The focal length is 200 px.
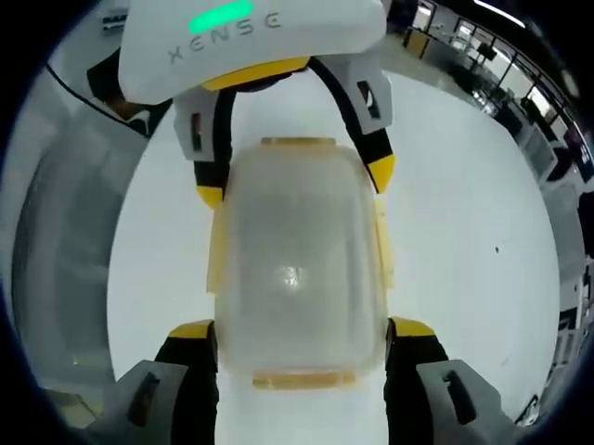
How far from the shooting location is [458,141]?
11.09 inches

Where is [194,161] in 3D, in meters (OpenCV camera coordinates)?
(-0.069, -0.044, 0.111)

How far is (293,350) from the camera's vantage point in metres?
0.112

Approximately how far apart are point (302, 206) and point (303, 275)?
0.050 metres

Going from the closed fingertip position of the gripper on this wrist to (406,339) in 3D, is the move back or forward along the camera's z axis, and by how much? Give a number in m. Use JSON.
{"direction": "back", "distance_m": 0.056}

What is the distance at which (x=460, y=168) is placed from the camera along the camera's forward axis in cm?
25.1

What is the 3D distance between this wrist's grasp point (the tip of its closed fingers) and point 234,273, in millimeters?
62

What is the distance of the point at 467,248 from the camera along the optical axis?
0.198 m

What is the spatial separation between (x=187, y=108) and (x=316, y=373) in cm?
17.8

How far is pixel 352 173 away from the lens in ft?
0.496

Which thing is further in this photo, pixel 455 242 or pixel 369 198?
pixel 455 242

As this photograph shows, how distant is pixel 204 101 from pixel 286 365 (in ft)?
0.543

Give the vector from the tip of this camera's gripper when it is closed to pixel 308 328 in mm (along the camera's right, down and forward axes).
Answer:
(-6, 11, -11)

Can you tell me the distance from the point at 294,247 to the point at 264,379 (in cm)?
9.6

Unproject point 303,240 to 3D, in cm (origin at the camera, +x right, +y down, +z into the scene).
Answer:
(0.3, 0.9, 13.7)

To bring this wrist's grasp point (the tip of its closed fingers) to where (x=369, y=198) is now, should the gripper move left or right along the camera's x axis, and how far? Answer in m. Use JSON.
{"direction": "right", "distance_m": 0.043}

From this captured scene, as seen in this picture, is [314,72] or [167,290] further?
[314,72]

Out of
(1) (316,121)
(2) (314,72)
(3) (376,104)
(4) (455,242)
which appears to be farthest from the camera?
(2) (314,72)

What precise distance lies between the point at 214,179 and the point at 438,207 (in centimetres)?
26.4

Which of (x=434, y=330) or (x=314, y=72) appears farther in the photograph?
(x=314, y=72)

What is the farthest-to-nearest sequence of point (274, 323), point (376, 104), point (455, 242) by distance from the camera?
point (455, 242), point (274, 323), point (376, 104)

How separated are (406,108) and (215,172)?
1.266 ft

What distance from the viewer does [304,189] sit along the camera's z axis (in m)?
0.147

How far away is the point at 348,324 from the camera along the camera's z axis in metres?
0.116

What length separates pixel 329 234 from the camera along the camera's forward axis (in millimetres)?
138

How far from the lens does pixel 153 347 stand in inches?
5.73

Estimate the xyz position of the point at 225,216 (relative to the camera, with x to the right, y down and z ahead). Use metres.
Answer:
(-0.055, -0.009, 0.137)
